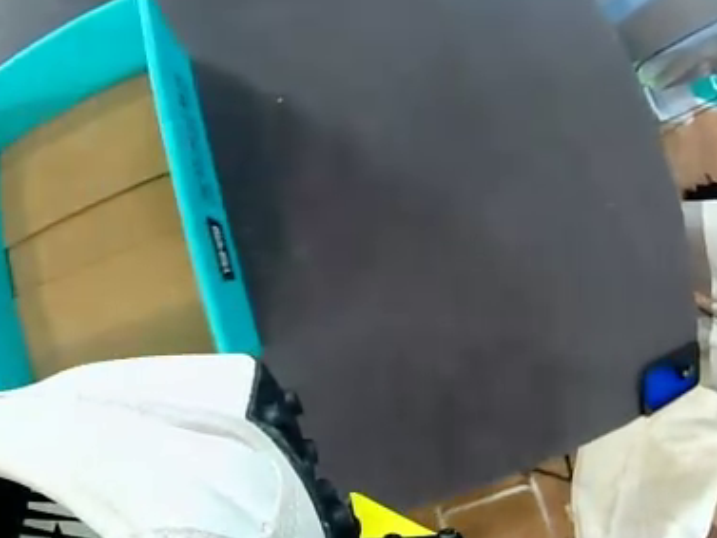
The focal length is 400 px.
The straight-line distance between the surface at (504, 31) and the surface at (525, 236) is 28.4 centimetres.
The camera is separated from the surface at (451, 267) by 43.0 centimetres.
The direct distance between the surface at (77, 223) and the surface at (115, 73) works out to 18.2 centimetres.
In camera coordinates, the surface at (605, 316) has a depth of 45.6 centimetres.
Of the surface at (504, 31) and the surface at (115, 73), the camera is farther from the surface at (504, 31).
The surface at (77, 223) has a depth from the camera of 37.4 centimetres.
